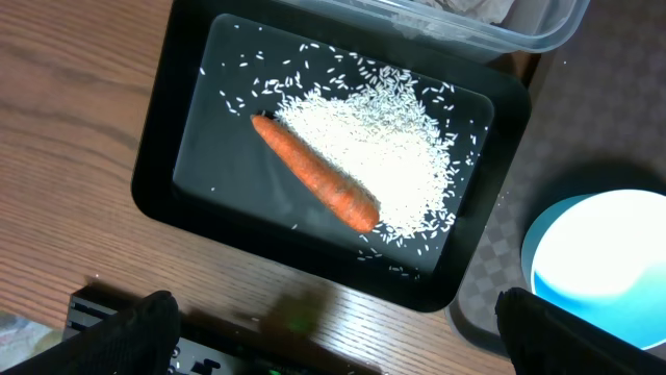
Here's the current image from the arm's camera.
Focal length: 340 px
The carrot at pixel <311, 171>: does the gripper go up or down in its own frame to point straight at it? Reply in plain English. Move down.
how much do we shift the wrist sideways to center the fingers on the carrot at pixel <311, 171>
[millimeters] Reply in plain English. 19 millimeters to the left, roughly.
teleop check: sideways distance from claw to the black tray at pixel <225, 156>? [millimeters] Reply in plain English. Best guess: 97 millimeters to the left.
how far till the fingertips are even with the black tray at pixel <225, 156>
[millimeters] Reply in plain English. 208 millimeters or so.
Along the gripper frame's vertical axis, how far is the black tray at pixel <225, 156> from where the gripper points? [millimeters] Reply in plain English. Shift 34 millimeters down.
